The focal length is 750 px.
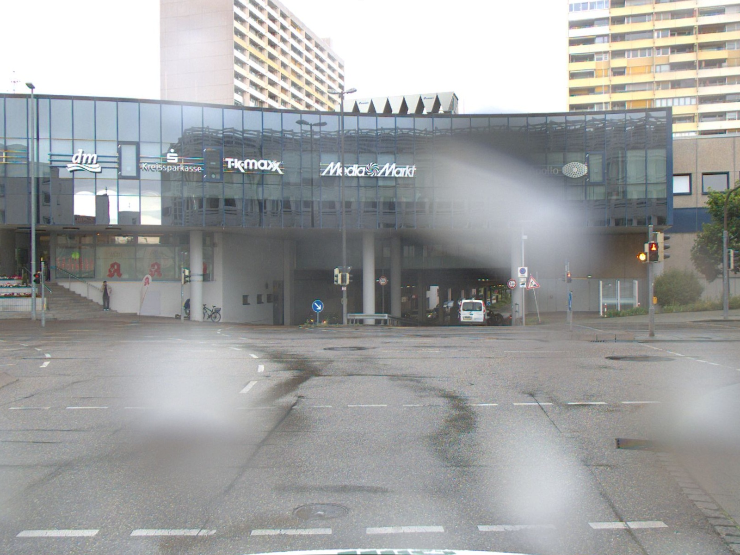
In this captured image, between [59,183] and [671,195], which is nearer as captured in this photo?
[59,183]

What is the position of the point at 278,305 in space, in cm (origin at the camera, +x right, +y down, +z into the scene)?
(-723, 215, 5884)

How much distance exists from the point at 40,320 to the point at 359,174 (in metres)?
20.3

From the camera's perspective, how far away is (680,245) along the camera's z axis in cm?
5291

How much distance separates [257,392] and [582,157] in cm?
4048

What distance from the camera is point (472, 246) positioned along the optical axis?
56877 millimetres

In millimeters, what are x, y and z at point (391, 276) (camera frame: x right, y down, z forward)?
(1690, -90, 57639)

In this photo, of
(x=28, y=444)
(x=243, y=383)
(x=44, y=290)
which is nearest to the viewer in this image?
(x=28, y=444)

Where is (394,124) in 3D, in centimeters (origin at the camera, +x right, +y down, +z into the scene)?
(154, -924, 4717)

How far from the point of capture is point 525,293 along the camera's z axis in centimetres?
5497

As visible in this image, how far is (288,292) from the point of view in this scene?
59724 millimetres

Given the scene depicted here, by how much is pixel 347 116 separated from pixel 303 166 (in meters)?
4.12

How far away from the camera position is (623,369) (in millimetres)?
13609

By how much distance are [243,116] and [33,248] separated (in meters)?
16.5

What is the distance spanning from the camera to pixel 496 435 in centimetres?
754

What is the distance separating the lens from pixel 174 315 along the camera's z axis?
159 ft

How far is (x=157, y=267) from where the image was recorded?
48021 mm

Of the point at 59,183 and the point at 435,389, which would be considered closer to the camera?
the point at 435,389

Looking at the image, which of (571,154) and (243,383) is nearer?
(243,383)

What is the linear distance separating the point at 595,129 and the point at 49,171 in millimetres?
32840

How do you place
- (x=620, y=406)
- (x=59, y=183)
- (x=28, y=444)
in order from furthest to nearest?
(x=59, y=183) > (x=620, y=406) > (x=28, y=444)

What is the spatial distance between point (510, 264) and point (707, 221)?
1384cm

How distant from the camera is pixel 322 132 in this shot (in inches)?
1831
